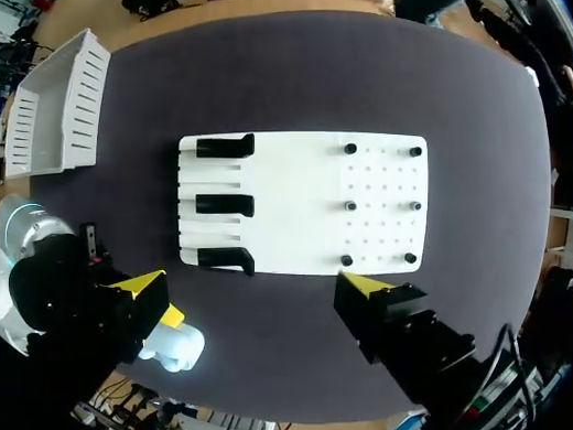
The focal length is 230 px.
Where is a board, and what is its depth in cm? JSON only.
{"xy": [300, 203], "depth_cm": 24.7}
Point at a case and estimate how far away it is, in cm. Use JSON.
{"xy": [175, 346], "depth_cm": 11.0}
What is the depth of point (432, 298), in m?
0.222
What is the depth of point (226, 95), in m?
0.267
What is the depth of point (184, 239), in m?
0.274
